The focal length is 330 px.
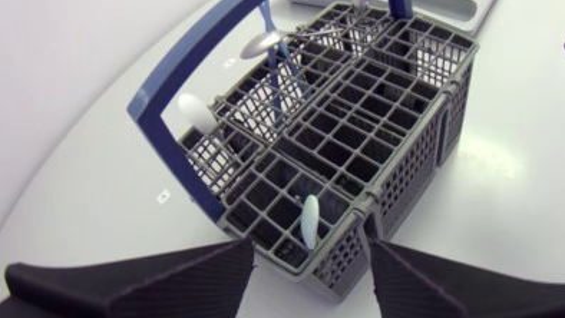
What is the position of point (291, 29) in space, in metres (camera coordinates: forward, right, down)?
(0.493, 0.011, -0.208)

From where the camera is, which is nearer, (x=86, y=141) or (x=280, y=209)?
(x=280, y=209)

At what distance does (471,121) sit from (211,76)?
37.3 cm

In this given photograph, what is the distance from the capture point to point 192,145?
0.794ft

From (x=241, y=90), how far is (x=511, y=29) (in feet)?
1.290

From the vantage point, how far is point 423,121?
0.186 metres

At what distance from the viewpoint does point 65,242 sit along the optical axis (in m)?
0.410

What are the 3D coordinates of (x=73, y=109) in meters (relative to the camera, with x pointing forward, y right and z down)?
(0.587, -0.450, -0.104)

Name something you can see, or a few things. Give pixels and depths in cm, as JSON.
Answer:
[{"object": "pale green utensil", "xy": [311, 219], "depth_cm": 16.3}]

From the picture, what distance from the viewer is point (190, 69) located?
134 mm

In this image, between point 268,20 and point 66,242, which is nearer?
point 268,20

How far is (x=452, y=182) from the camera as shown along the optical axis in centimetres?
27.5

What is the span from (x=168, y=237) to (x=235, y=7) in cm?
28.7

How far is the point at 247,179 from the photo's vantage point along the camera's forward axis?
0.199m

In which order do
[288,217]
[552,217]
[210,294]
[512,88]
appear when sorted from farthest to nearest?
[512,88] → [552,217] → [288,217] → [210,294]

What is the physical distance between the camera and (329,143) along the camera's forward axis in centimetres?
19.7

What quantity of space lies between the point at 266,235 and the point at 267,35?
0.152 metres

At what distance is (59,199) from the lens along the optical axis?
0.471 m
